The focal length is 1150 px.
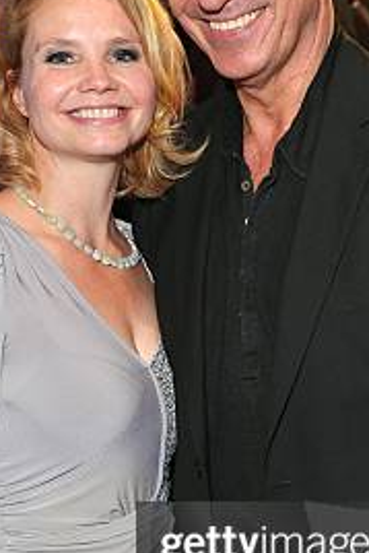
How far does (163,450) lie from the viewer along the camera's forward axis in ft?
5.71

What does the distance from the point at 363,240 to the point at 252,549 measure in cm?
49

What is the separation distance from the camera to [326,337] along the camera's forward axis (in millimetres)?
1516

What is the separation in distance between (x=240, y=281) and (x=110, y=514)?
1.28 feet

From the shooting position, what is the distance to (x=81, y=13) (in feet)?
5.75

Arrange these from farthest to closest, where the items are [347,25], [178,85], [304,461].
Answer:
1. [347,25]
2. [178,85]
3. [304,461]

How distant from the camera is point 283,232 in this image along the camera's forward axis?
5.49 ft

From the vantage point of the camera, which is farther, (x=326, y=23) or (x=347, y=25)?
(x=347, y=25)

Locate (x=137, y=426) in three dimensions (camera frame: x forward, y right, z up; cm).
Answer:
(167, -7, -22)

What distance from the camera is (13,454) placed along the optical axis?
1.58m

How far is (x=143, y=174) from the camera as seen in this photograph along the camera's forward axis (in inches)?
76.1

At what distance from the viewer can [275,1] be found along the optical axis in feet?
5.49

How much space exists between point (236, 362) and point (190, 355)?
90 mm

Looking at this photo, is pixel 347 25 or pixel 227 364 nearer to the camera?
pixel 227 364

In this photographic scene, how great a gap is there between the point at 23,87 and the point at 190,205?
0.32 metres

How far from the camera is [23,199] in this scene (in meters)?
1.78

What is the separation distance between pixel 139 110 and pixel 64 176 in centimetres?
15

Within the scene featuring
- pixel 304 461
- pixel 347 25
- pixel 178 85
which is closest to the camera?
pixel 304 461

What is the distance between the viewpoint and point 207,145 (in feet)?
6.28

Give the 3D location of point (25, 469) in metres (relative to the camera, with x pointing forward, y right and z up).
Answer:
(1.59, -0.22, -0.27)

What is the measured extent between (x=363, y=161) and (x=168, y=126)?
1.53 ft

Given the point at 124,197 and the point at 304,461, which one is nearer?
the point at 304,461

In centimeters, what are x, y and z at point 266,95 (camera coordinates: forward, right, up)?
(175, 13, 27)
